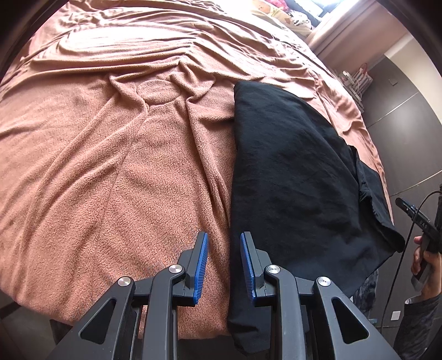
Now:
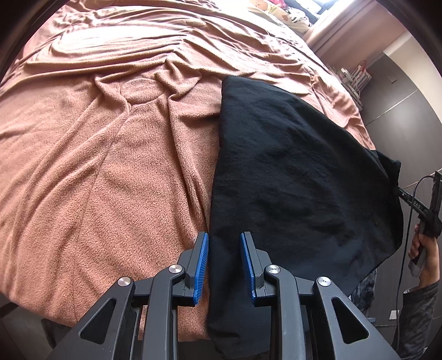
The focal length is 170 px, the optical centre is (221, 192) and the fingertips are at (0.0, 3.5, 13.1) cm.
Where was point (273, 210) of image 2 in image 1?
[287, 207]
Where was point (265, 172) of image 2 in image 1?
[279, 171]
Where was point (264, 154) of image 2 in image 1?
[278, 155]
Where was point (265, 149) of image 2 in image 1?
[278, 149]
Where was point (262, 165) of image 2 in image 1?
[276, 165]
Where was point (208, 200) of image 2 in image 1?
[229, 199]
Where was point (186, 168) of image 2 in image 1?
[209, 169]
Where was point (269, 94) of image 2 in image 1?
[278, 98]
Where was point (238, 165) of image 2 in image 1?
[255, 166]
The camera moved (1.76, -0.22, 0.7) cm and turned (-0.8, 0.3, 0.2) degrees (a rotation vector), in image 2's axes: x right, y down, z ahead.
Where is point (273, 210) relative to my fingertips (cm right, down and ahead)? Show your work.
Match in image 1: (287, 207)
Lens distortion: too large to triangulate
Depth by eye ≈ 13.9 cm
Right of the camera ≈ 4.4 cm
Down from the camera ≈ 1.5 cm
From the fingertips = (right, down, depth) − fingertips = (4.4, 1.5, 13.9) − (0.0, 3.5, 13.1) = (4.4, -2.0, 0.8) cm
Would closing now pinch that exact spot? maybe
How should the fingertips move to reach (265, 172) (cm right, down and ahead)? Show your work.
Match in image 1: (279, 171)
Lens distortion: too large to triangulate
Depth by eye ≈ 14.5 cm
Right of the camera ≈ 3.9 cm
Down from the camera ≈ -1.8 cm
From the fingertips = (right, down, depth) − fingertips = (3.9, -1.8, 14.5) − (0.0, 3.5, 13.1) = (3.9, -5.3, 1.4) cm
Would closing now pinch that exact spot? no
